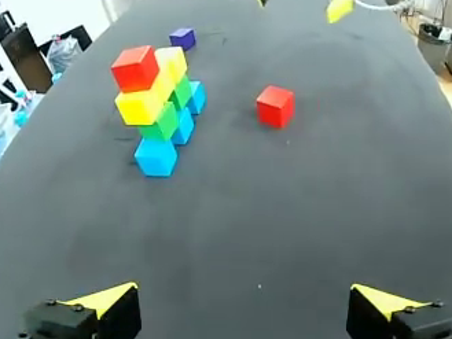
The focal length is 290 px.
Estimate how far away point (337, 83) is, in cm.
35.4
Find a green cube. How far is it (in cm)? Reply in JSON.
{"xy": [164, 128], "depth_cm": 26.9}
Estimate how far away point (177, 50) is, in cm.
27.7
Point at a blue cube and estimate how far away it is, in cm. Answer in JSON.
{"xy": [154, 155], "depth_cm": 27.1}
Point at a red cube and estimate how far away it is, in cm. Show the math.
Position in the image: (276, 100)
Opposite edges: (257, 106), (293, 106)
Span in pixels = 293 − 257 = 36 px
True span ≈ 3.9 cm
Distance = focal length × true span ÷ span in pixels = 290 × 3.9 ÷ 36 = 31.4 cm
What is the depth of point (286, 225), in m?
0.25
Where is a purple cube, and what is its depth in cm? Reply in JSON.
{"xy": [182, 39], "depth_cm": 43.0}
